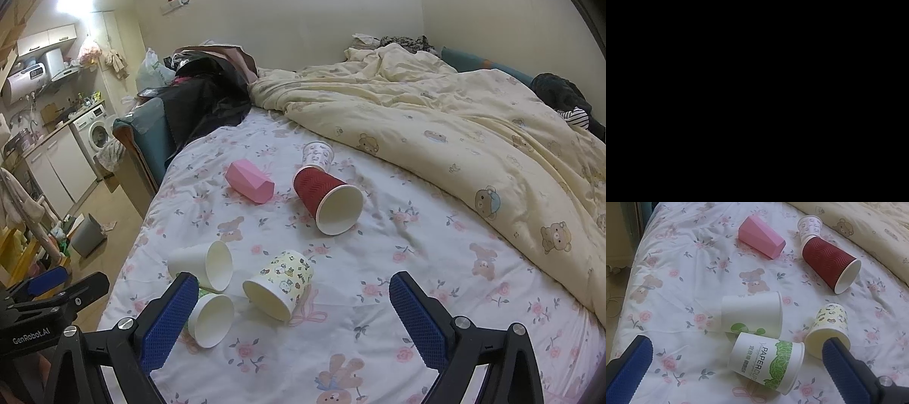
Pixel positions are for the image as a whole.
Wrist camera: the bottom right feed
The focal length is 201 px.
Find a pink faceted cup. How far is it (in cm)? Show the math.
Pixel: (760, 238)
Edge pixels: (754, 249), (769, 225)
Size in the image = √((769 − 754)² + (249 − 225)²) = 28 px
True size ≈ 6.2 cm
Depth = focal length × true size ÷ size in the image = 201 × 6.2 ÷ 28 = 44.5 cm
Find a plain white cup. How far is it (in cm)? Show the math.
Pixel: (752, 313)
Edge pixels: (720, 315), (782, 315)
Size in the image = 782 − 720 = 62 px
True size ≈ 8.3 cm
Depth = focal length × true size ÷ size in the image = 201 × 8.3 ÷ 62 = 26.9 cm
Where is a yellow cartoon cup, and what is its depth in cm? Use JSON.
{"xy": [828, 329], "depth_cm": 24.8}
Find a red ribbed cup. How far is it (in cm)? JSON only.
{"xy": [830, 265], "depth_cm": 37.1}
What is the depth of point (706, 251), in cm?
42.7
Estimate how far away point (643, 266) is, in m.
0.365
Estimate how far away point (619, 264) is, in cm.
88.8
